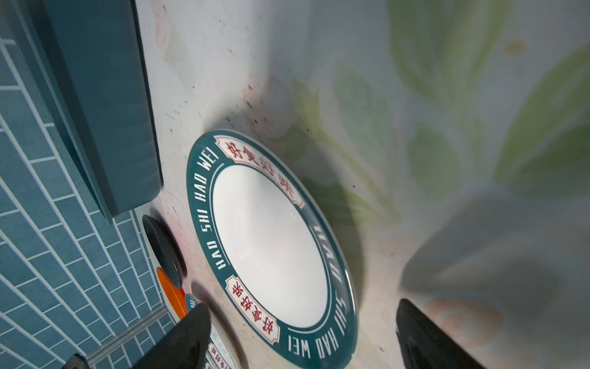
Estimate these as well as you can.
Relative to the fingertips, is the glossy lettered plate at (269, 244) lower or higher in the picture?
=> higher
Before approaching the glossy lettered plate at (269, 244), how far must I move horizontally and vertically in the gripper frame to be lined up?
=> left: 0.023 m; down: 0.023 m
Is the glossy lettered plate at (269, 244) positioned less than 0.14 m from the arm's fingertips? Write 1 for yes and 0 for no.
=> 1
